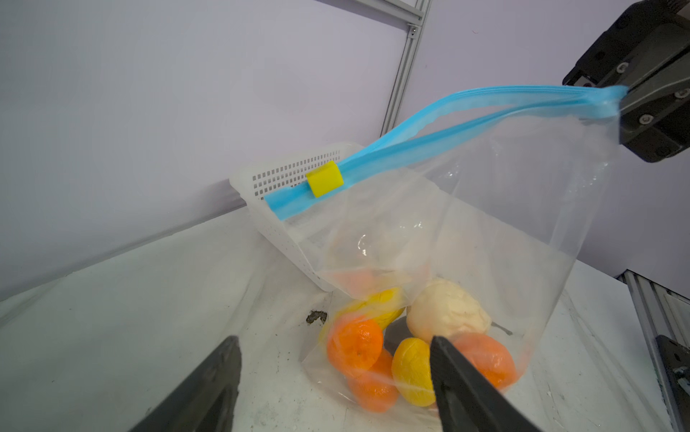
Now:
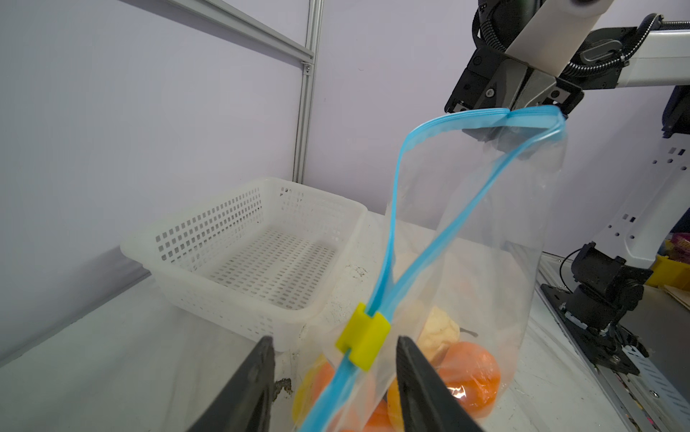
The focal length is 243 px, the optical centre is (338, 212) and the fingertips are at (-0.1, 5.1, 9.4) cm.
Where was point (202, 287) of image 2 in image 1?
[275, 222]
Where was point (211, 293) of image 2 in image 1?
[279, 228]
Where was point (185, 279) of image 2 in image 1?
[266, 214]
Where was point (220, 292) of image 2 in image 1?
[285, 228]
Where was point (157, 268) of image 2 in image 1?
[250, 201]
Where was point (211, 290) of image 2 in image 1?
[280, 225]
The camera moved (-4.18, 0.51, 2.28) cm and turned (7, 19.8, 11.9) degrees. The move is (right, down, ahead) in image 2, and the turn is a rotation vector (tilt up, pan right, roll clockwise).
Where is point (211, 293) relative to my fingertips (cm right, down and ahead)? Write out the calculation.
In image 1: (279, 228)
Lens distortion: small
With the camera's turn undone = (279, 228) rotated by (-7, -19.8, -11.9) degrees = (185, 287)
Shift in x = 185 - 211 = -26 px
Pixels from centre = 185 - 338 = -153 px
Depth = (focal length * move right - pixels from centre * move ahead) / shift = (243 * (-4.18) - (-153) * 2.28) / (-26) = (-1015.74 - (-348.84)) / (-26) = -666.9 / (-26) = 25.6 cm
Right of the camera ~ -13.4 cm
Down from the camera ~ 8.0 cm
Offset = (right, down, depth) - fingertips = (-13.4, 8.0, 25.6) - (-0.1, 5.1, 9.4) = (-13.3, 2.9, 16.2) cm
Would closing now pinch that exact spot? no
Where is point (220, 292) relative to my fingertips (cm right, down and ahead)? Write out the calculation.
In image 1: (285, 228)
Lens distortion: small
With the camera's turn undone = (285, 228) rotated by (-7, -19.8, -11.9) degrees = (193, 285)
Shift in x = 193 - 220 = -27 px
Pixels from centre = 193 - 338 = -145 px
Depth = (focal length * move right - pixels from centre * move ahead) / shift = (243 * (-4.18) - (-145) * 2.28) / (-27) = (-1015.74 - (-330.6)) / (-27) = -685.14 / (-27) = 25.4 cm
Right of the camera ~ -12.4 cm
Down from the camera ~ 7.8 cm
Offset = (right, down, depth) - fingertips = (-12.4, 7.8, 25.4) - (-0.1, 5.1, 9.4) = (-12.3, 2.7, 16.0) cm
Would closing now pinch that exact spot? no
